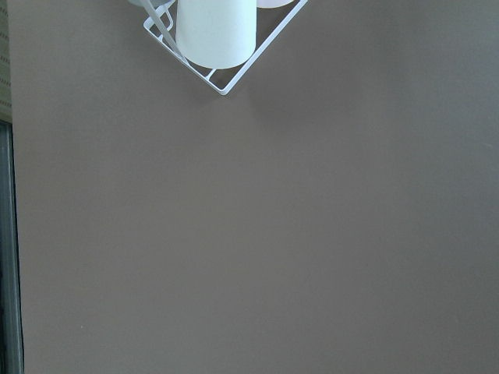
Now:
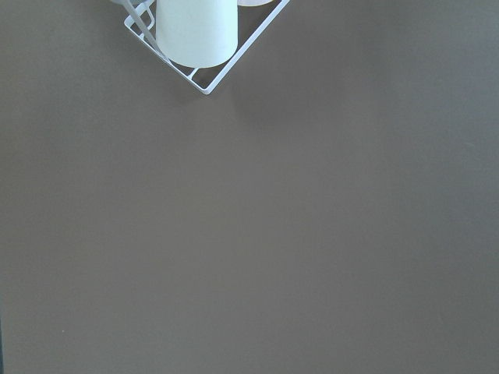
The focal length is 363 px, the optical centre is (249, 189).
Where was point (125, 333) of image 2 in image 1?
[141, 331]
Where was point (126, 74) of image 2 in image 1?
[145, 75]
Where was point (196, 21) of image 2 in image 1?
[216, 22]
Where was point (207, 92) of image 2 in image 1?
[224, 92]
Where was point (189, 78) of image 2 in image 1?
[207, 79]
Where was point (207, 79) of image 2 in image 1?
[224, 80]
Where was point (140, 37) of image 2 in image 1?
[159, 38]
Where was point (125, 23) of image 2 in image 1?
[144, 25]
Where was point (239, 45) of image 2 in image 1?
[257, 46]
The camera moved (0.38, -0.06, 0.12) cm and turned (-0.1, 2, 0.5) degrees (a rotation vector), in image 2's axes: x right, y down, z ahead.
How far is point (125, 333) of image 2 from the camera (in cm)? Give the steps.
Same point in image 1: (141, 331)
Lens distortion: small
With the camera's turn undone = (141, 331) rotated by (0.1, -2, -0.5) degrees = (128, 333)
Disparity in x = 128 - 125 = 3 px, too small to triangulate
Depth by eye ≈ 40.5 cm
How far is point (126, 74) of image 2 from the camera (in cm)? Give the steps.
Same point in image 1: (145, 75)
Lens distortion: small
With the camera's turn undone = (145, 75) rotated by (0.1, -2, -0.5) degrees = (130, 74)
Disparity in x = 130 - 126 = 4 px, too small to triangulate
Depth by eye ≈ 43.0 cm
